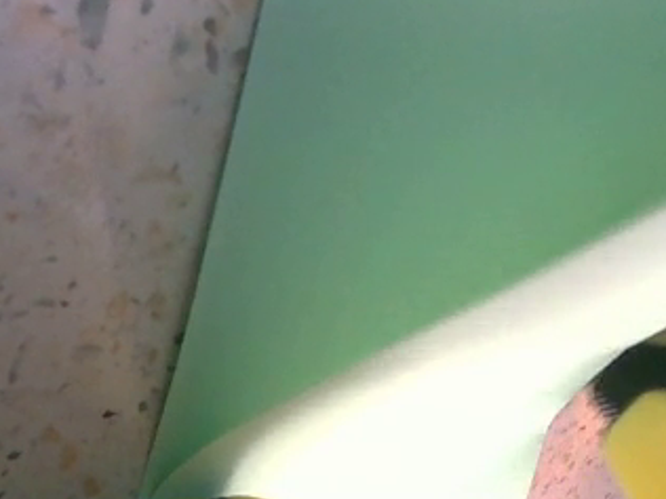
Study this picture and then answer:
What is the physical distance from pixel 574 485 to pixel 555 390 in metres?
0.052

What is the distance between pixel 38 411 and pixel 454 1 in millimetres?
54

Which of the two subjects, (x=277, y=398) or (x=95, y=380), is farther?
(x=277, y=398)

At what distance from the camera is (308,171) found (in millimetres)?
77

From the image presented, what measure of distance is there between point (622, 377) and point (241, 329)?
0.107 meters

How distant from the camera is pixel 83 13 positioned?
2.08 inches

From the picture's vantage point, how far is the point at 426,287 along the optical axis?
10.3 centimetres

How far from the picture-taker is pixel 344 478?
11.3 cm

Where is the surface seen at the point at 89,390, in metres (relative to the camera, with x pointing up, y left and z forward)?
(-0.012, 0.021, 0.070)

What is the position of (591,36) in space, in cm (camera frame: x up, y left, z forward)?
(2.5, -3.0, 10.2)

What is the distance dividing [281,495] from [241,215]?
0.045 m

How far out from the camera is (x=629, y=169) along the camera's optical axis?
0.129 meters

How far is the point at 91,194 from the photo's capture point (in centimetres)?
6.0

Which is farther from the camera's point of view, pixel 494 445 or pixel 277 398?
pixel 494 445

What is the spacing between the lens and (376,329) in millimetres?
99

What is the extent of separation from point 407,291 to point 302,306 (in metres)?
0.018

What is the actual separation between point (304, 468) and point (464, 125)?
46 mm

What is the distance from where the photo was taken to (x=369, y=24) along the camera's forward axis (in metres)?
0.074

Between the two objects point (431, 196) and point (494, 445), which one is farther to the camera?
point (494, 445)

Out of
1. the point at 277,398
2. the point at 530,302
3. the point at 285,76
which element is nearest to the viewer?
the point at 285,76

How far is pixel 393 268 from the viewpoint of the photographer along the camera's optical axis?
0.095 metres

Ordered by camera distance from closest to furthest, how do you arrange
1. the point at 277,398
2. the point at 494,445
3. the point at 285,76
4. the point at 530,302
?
the point at 285,76 → the point at 277,398 → the point at 530,302 → the point at 494,445

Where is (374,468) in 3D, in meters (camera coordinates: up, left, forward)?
(-0.031, -0.005, 0.118)
